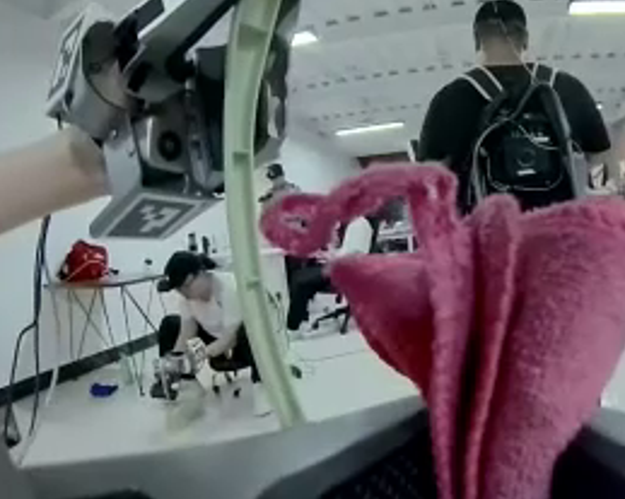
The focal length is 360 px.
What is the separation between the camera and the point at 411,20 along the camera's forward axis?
9.985 ft

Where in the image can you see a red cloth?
(486, 324)

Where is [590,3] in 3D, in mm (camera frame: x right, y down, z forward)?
(1848, -1868, 1762)

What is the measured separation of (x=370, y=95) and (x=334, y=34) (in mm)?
2094

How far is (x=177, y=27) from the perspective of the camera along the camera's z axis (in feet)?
0.636

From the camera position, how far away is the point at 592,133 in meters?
0.843

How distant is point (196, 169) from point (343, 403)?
6.579 feet

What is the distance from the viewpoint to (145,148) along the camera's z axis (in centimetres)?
22.3

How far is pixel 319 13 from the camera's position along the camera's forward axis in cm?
318.4

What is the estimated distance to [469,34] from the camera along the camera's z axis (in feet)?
10.932

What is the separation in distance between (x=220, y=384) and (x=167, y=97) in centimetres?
272.4

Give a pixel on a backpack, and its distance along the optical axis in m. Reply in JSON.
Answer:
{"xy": [520, 136], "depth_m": 0.827}

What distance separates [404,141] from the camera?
618.6cm

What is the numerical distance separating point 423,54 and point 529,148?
3.775 m

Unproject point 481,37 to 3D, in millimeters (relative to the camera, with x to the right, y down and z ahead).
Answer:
(489, -697, 971)

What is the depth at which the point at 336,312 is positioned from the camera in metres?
3.667
